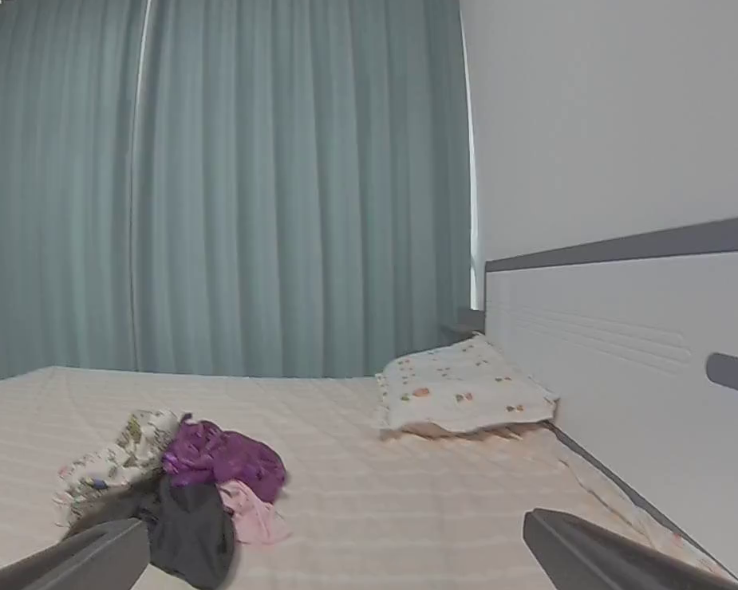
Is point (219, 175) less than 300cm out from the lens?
yes
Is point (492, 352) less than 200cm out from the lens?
yes
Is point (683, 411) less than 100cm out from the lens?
yes
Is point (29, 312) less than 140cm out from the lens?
no
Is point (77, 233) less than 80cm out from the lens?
no
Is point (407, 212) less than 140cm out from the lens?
no
